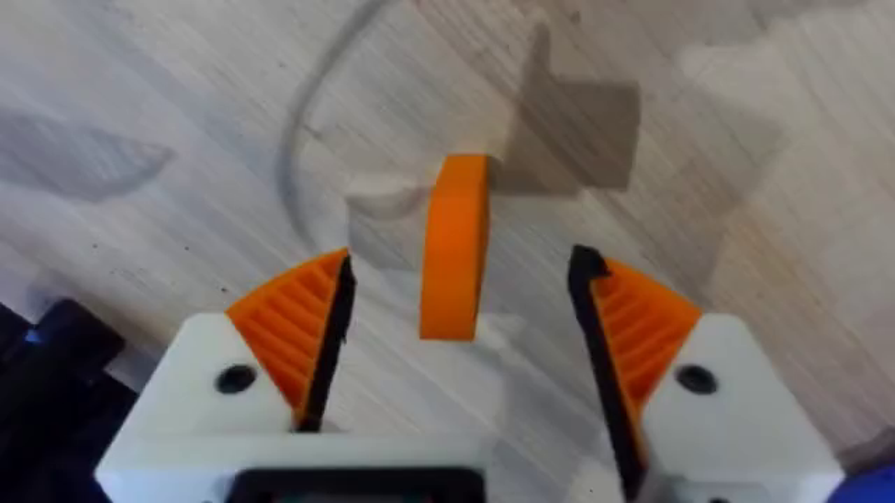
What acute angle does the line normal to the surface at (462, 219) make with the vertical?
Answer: 57 deg
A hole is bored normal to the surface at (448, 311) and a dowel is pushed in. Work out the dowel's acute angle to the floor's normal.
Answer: 32 deg
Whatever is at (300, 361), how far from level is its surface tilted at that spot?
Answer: 88 deg
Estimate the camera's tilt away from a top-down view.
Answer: 30 deg
